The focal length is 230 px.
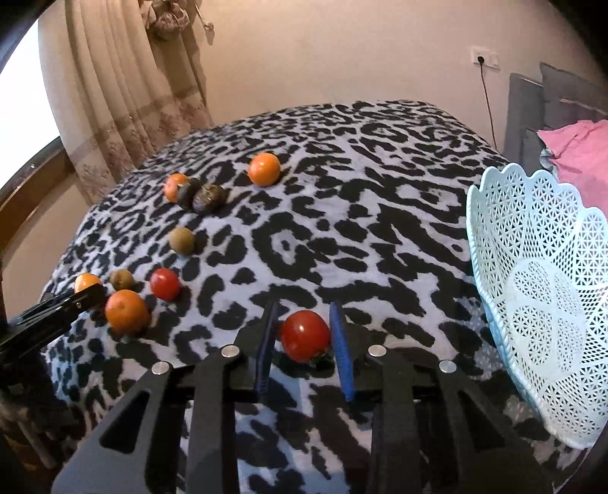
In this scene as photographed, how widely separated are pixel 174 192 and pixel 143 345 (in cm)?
20.0

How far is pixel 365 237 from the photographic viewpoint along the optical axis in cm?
17.9

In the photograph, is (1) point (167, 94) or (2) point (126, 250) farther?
(1) point (167, 94)

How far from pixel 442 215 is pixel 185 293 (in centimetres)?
23.3

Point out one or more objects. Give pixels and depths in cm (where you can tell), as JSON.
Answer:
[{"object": "pale blue lattice basket", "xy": [540, 304]}, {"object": "red tomato", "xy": [304, 334], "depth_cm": 10.2}]

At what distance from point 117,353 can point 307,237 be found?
19.7 cm

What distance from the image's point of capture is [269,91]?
3.318 ft

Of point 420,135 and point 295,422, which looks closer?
point 295,422

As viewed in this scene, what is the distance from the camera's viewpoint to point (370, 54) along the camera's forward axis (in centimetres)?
77.5

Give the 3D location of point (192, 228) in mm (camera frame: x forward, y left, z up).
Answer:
(238, 119, 23)

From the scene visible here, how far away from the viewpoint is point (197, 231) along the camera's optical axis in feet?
0.766

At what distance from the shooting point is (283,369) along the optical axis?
0.124 meters

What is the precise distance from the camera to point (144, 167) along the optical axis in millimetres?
446

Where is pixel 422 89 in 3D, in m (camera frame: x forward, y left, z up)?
(0.827, -0.593, 0.777)

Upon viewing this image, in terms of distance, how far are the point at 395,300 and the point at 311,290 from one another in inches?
2.23

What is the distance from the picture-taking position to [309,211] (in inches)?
8.41

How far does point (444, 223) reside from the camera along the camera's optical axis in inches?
6.80
